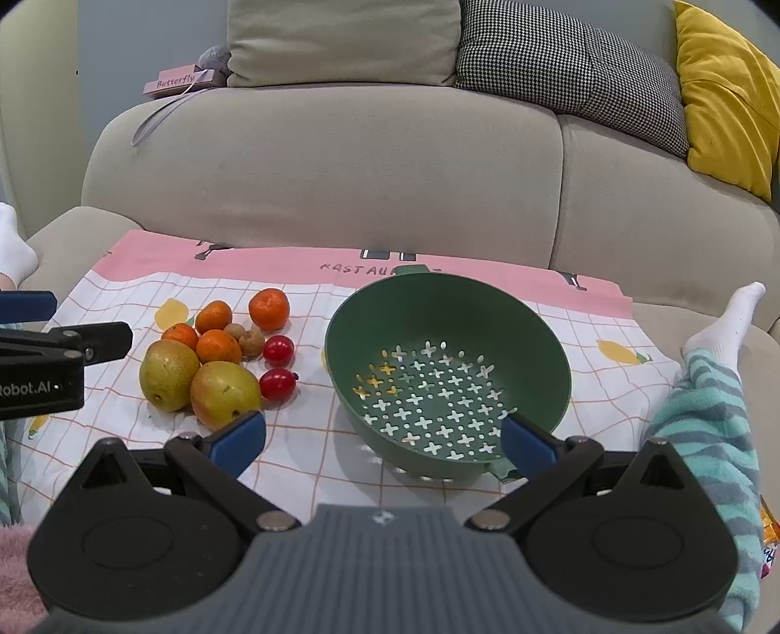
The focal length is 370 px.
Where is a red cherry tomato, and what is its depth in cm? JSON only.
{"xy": [277, 384], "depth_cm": 31.3}
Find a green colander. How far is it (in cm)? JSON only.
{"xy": [432, 357], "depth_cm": 37.7}
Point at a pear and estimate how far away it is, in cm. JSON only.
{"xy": [169, 366], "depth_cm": 28.0}
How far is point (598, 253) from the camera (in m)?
0.542
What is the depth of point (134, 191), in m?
0.560
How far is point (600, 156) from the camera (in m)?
0.495
